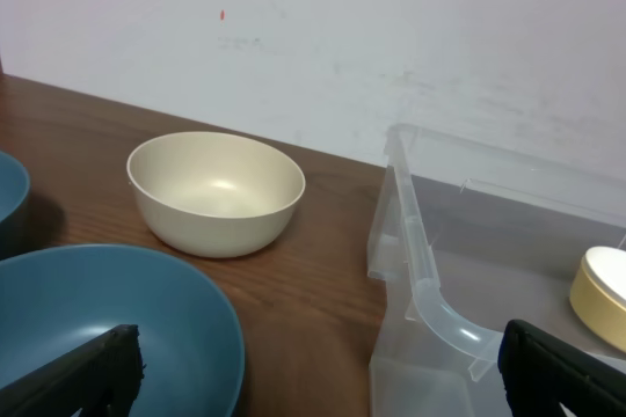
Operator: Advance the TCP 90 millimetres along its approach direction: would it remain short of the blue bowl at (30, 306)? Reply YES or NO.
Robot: YES
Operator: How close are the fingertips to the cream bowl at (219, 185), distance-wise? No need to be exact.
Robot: Roughly 365 millimetres
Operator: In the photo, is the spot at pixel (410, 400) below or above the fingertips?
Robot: Below
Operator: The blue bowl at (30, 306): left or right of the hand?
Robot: Left
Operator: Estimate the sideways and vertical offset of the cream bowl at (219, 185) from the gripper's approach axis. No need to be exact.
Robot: 109 millimetres to the left, 96 millimetres down
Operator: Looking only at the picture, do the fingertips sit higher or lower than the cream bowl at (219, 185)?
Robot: Lower
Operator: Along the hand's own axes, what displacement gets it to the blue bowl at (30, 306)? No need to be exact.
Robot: 182 millimetres to the left, 90 millimetres down, 117 millimetres forward
